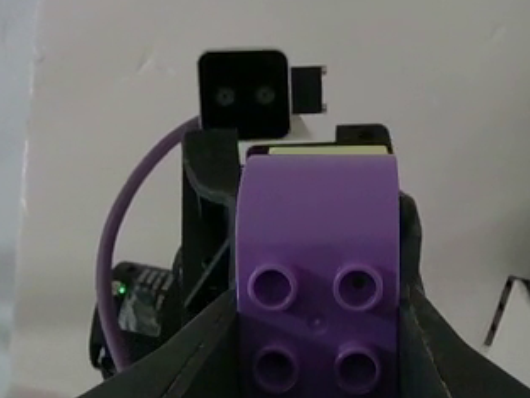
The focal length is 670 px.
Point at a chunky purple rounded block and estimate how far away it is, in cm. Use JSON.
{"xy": [319, 215], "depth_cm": 12.9}
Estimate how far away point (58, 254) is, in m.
0.72
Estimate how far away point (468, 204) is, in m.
0.73
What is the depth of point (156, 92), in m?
0.67
